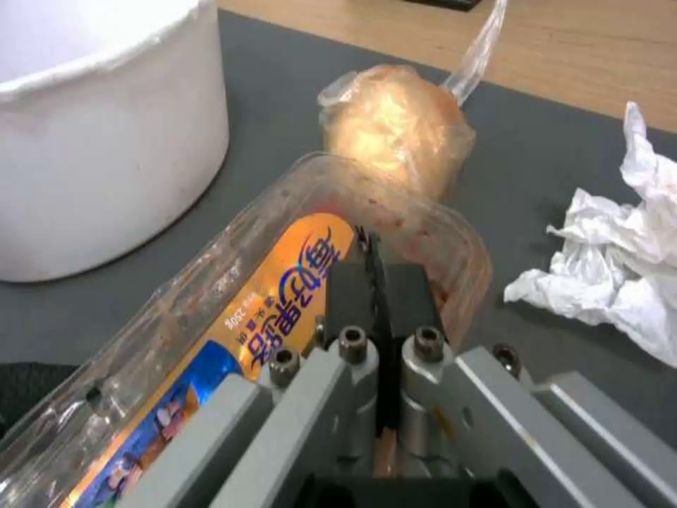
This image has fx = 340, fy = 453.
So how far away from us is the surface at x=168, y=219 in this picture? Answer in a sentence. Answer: The distance between the lens and the surface at x=168, y=219 is 23.1 cm.
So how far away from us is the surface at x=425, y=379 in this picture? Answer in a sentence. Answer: The distance between the lens and the surface at x=425, y=379 is 8.6 cm.
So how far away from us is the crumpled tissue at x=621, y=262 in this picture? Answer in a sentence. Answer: The distance between the lens and the crumpled tissue at x=621, y=262 is 15.9 cm.
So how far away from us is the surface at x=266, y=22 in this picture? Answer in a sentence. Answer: The distance between the lens and the surface at x=266, y=22 is 46.2 cm.
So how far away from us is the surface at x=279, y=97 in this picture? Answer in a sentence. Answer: The distance between the lens and the surface at x=279, y=97 is 33.2 cm.
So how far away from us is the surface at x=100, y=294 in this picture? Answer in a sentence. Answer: The distance between the lens and the surface at x=100, y=294 is 20.2 cm.
